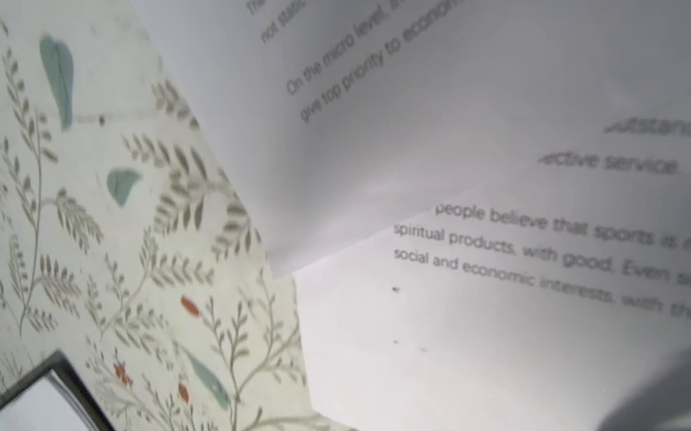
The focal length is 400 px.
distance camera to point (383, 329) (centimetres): 11.0
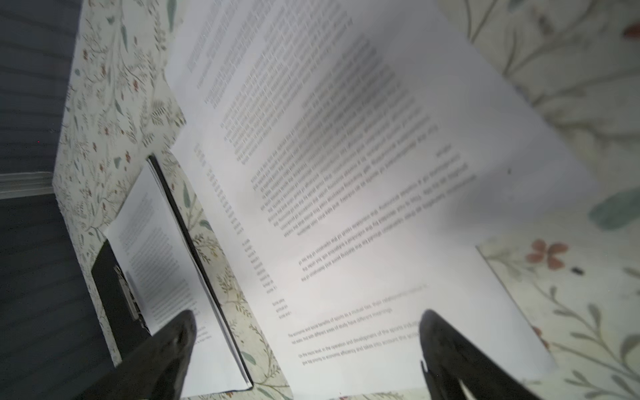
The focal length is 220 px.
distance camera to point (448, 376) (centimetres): 8.2
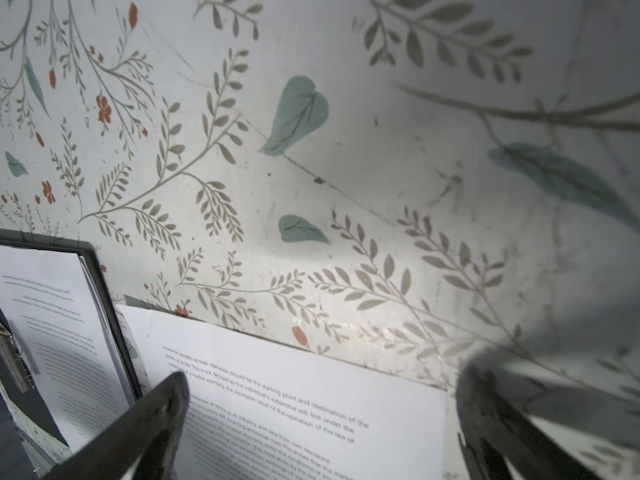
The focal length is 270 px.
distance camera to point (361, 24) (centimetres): 7.7
